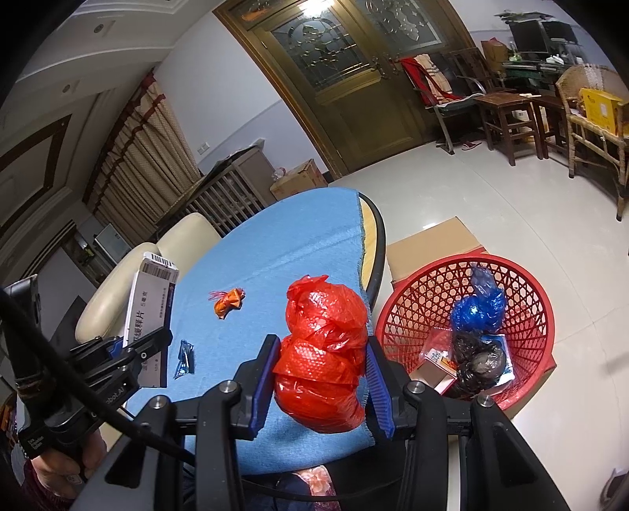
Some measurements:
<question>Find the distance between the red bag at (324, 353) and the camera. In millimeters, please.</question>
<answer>About 95 mm.</answer>
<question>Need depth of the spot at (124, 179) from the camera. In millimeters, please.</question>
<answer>About 2593 mm.</answer>
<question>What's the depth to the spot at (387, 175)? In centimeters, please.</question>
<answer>About 207.1 cm.</answer>
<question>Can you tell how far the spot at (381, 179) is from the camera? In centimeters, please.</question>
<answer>About 207.6 cm.</answer>
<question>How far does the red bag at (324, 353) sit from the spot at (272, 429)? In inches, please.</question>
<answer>About 8.2 in.</answer>
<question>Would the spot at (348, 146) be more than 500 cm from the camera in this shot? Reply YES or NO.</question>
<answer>NO.</answer>
